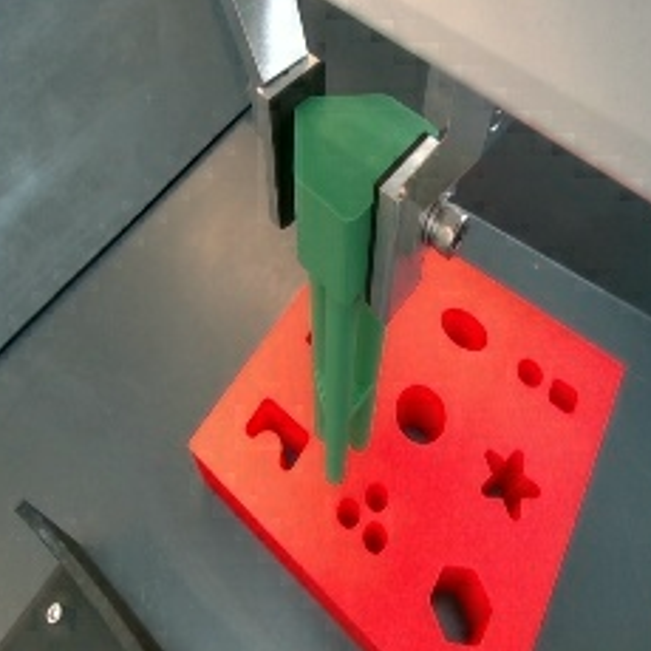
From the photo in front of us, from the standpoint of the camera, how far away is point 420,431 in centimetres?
35.0

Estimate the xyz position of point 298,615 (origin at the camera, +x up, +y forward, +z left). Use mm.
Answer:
(-150, 300, 18)

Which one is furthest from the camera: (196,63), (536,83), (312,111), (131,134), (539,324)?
(196,63)

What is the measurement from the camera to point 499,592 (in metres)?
0.26

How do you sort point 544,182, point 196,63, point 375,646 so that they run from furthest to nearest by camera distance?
point 196,63
point 544,182
point 375,646

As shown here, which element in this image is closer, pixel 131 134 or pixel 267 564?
pixel 267 564

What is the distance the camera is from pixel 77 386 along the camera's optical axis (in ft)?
1.26

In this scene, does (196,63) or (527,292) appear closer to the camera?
(527,292)

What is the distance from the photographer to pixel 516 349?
1.097ft

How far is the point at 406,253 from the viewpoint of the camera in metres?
0.12

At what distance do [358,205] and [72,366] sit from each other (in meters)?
0.37

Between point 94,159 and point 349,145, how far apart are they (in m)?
0.42

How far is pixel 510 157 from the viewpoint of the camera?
40.4 centimetres

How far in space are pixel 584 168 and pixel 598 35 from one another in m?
0.37

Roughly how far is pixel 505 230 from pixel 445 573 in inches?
11.12

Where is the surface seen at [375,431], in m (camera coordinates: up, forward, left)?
(-0.055, 0.306, -0.034)

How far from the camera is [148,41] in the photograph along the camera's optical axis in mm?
490

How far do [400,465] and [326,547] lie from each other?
64mm

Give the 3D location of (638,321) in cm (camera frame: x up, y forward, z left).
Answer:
(0.3, 40.5, -28.6)

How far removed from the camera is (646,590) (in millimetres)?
304

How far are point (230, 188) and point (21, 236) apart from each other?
0.678 ft

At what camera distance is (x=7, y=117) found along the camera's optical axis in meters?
0.41

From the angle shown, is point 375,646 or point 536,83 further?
point 375,646
